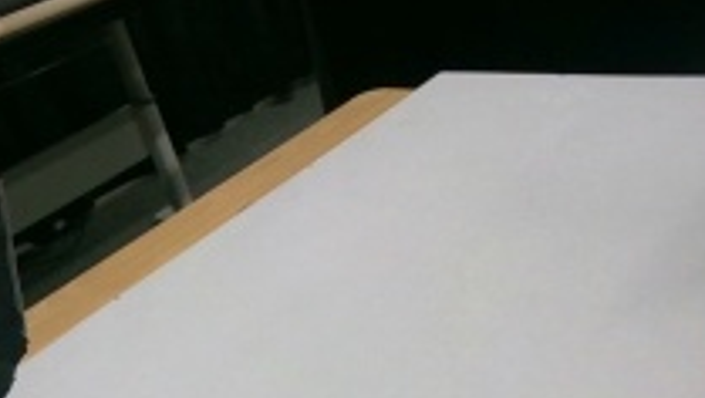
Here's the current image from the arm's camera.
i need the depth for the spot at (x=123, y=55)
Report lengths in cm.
177.8 centimeters
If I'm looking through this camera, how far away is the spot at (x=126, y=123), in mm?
1881 millimeters
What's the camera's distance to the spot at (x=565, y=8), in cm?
133.6 centimeters
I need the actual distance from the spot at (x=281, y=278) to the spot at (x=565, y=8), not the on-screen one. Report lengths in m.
1.043 meters
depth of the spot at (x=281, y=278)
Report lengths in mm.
464 millimeters
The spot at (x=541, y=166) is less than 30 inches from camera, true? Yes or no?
yes
